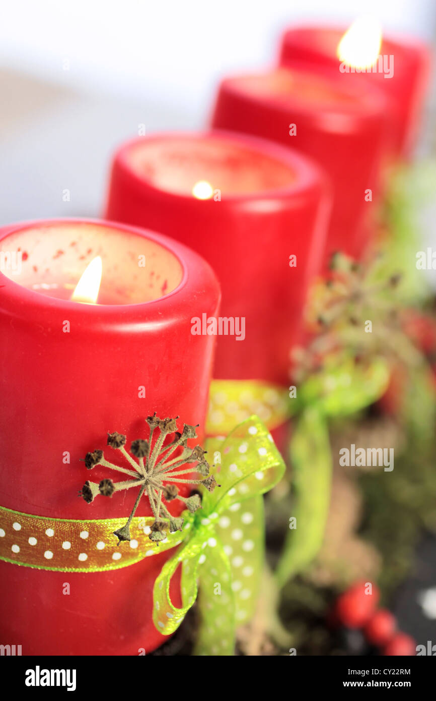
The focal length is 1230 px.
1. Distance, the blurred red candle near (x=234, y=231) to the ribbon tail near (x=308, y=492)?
~11.9 centimetres
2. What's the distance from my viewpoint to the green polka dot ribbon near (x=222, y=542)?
Somewhere near 38.7 centimetres.
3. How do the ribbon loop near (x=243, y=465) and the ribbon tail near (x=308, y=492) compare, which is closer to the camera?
The ribbon loop is closer to the camera.
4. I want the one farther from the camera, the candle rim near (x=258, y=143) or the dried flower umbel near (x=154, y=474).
The candle rim is more distant.
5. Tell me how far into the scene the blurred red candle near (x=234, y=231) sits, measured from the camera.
38.1 centimetres.
